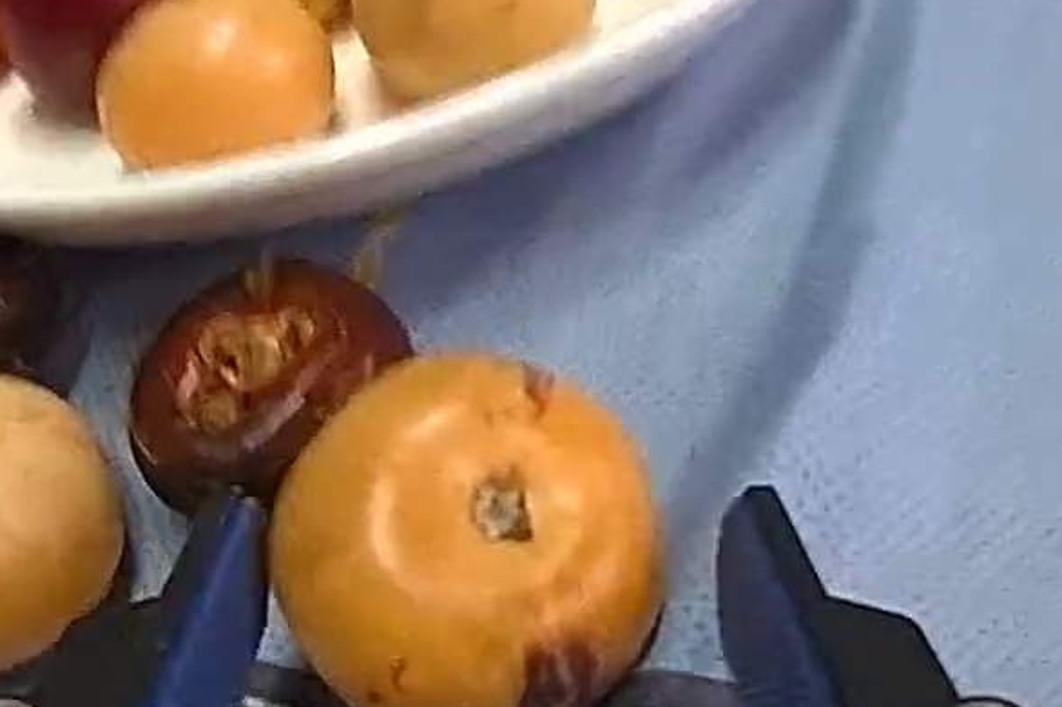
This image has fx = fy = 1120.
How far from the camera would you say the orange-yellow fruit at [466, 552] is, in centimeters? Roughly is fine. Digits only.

11

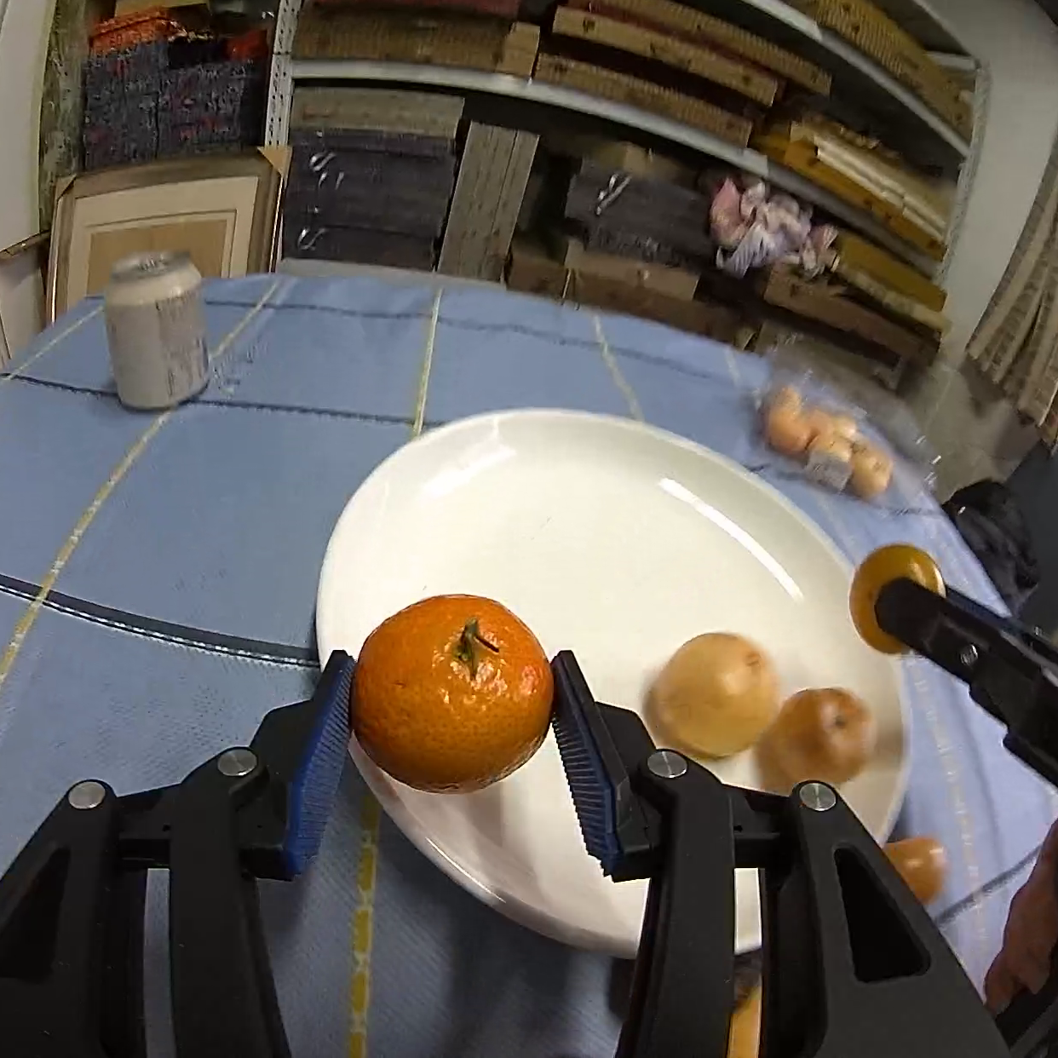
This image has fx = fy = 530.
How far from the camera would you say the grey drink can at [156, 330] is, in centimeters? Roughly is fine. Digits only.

25

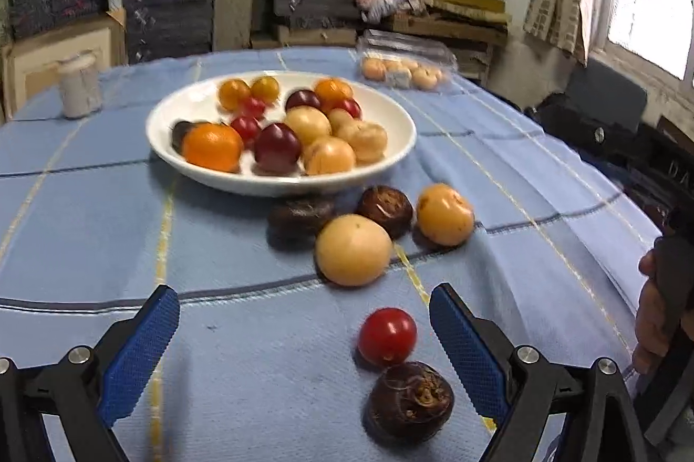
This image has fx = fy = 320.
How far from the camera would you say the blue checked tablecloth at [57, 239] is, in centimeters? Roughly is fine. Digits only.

20

